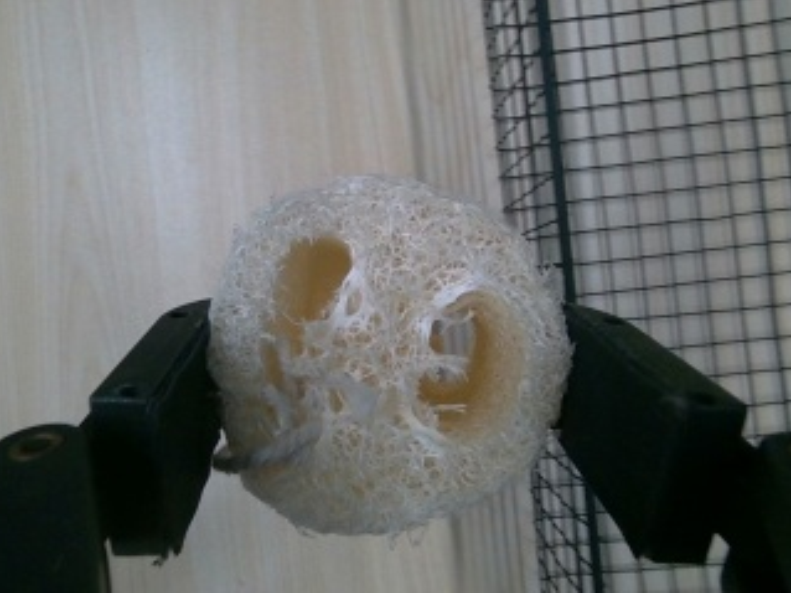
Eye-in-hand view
**Question:** With the gripper opened to 10 cm, will the loofah sponge fit between the fingers? Return a boolean.
**Answer:** True

**Question:** Compute the depth of the loofah sponge in camera coordinates. Round it.
**Answer:** Estimated at 8 cm.

